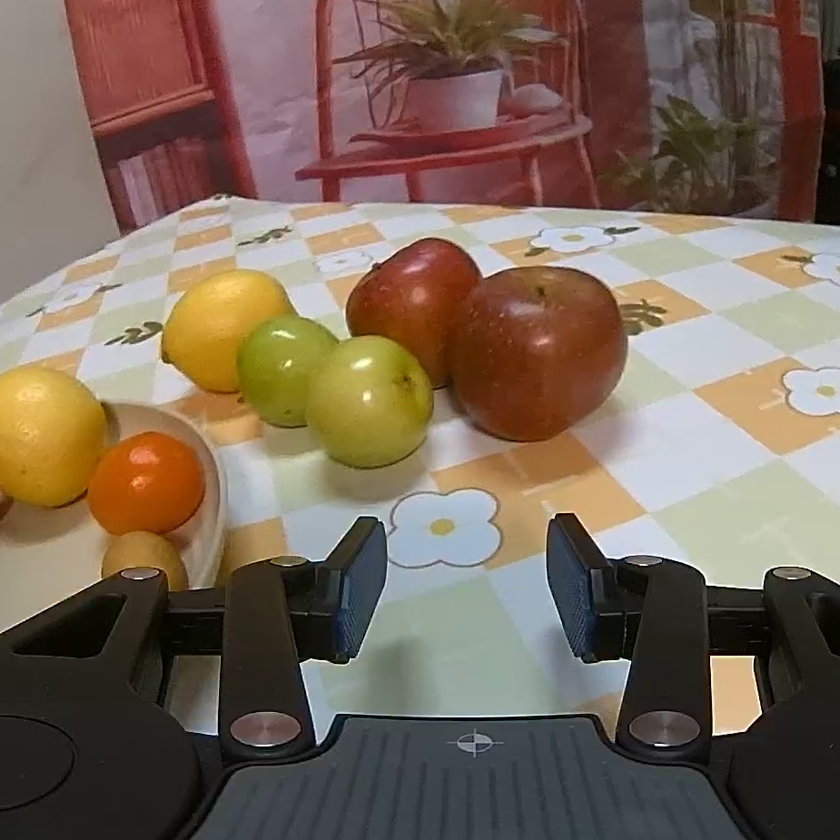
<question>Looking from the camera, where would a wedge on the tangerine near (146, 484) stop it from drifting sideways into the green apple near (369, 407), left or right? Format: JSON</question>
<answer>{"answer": "right"}</answer>
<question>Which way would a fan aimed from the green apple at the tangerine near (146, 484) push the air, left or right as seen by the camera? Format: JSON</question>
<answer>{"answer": "left"}</answer>
